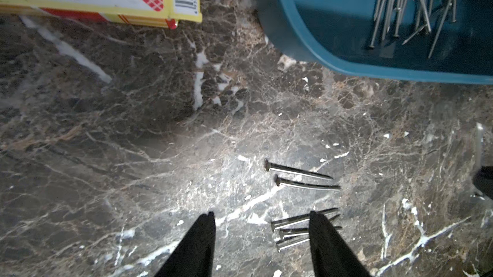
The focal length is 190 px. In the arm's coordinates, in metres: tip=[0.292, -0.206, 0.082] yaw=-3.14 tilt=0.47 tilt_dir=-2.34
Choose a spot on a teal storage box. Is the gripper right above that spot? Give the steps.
Teal storage box: pixel (320, 5)
Spot straight below the gripper: (235, 168)
Offset right in the image: about 0.071 m
Offset up in the image: about 0.123 m
Image right, in the arm's axes = (cos(yaw), sin(yaw)) = (cos(-3.14), sin(-3.14)) = (-1.000, -0.002)
Image up, in the arm's axes = (-sin(yaw), cos(yaw)) = (0.002, -1.000)
Move = offset right * image right + offset up * image up = 0.071 * (-1.000, -0.002) + 0.123 * (0.002, -1.000) = (-0.071, -0.123) m
Target = tip + move = (0.292, -0.206) + (-0.071, -0.123) = (0.221, -0.329) m
Length of the move = sqrt((-0.071)^2 + (-0.123)^2) = 0.142 m
Lined up (within 0.02 m)? 0.142 >= 0.02, so no
